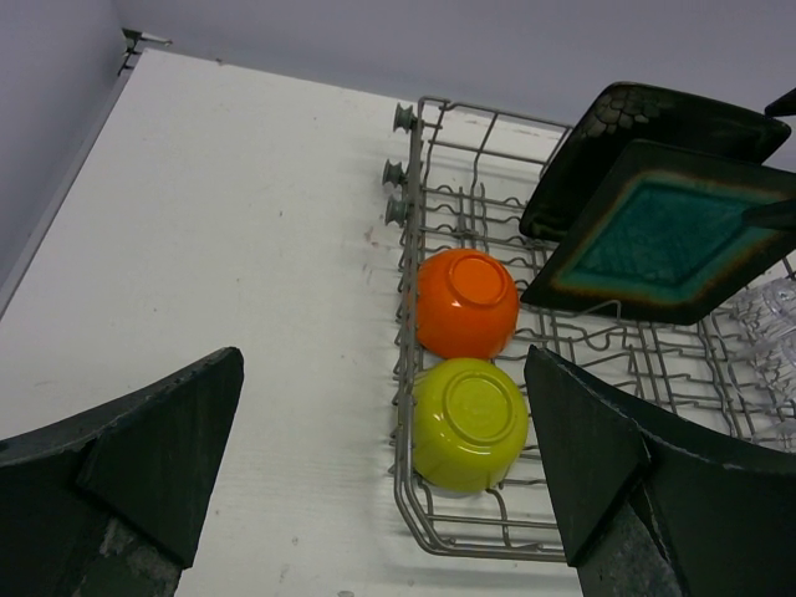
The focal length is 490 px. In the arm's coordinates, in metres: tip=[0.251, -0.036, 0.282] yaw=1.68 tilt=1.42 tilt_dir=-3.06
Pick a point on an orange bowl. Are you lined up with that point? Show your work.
Orange bowl: at (468, 301)
Where the gripper would land, going straight down: (324, 523)
Offset right in the picture ≈ 0.104 m
Offset up in the picture ≈ 0.172 m
Picture right, in the arm's axes = (cos(yaw), sin(yaw)) = (cos(1.68), sin(1.68)) = (-0.109, 0.994)
Picture up, in the arm's axes = (-sin(yaw), cos(yaw)) = (-0.994, -0.109)
Move = offset right * picture right + offset up * picture up = 0.104 * (-0.109, 0.994) + 0.172 * (-0.994, -0.109) = (-0.182, 0.085) m
New position = tip + move = (0.251, -0.036) + (-0.182, 0.085) = (0.069, 0.049) m
Length of the move = sqrt((-0.182)^2 + 0.085^2) = 0.201 m
Lined up (within 0.02 m)? 0.201 >= 0.02, so no
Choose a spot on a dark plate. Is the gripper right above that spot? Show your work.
Dark plate: at (631, 111)
Where the gripper would land, going straight down: (324, 523)
Offset right in the picture ≈ 0.220 m
Offset up in the picture ≈ 0.301 m
Picture right, in the arm's axes = (cos(yaw), sin(yaw)) = (cos(1.68), sin(1.68)) = (-0.109, 0.994)
Picture up, in the arm's axes = (-sin(yaw), cos(yaw)) = (-0.994, -0.109)
Move = offset right * picture right + offset up * picture up = 0.220 * (-0.109, 0.994) + 0.301 * (-0.994, -0.109) = (-0.323, 0.186) m
New position = tip + move = (0.251, -0.036) + (-0.323, 0.186) = (-0.072, 0.150) m
Length of the move = sqrt((-0.323)^2 + 0.186^2) = 0.373 m
Lined up (within 0.02 m)? 0.373 >= 0.02, so no
